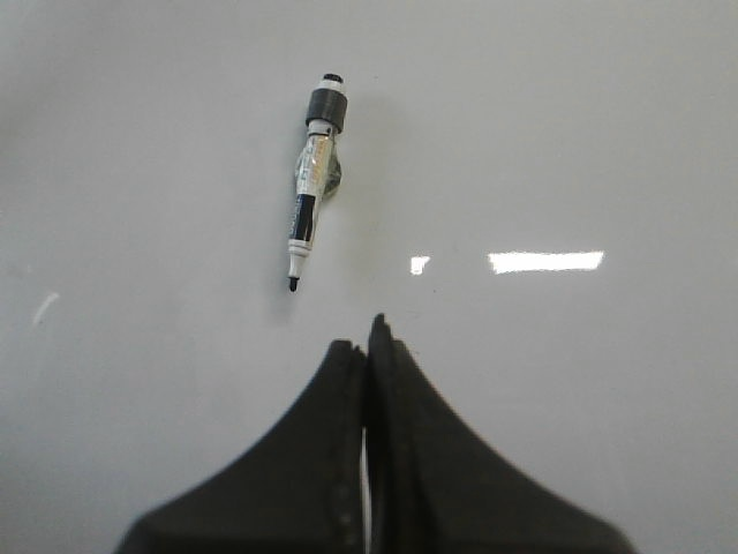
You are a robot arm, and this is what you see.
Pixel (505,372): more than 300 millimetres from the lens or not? Yes.
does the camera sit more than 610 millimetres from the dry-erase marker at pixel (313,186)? No.
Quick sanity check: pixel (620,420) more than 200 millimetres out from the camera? Yes.
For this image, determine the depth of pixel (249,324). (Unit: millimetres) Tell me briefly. 361 millimetres from the camera.
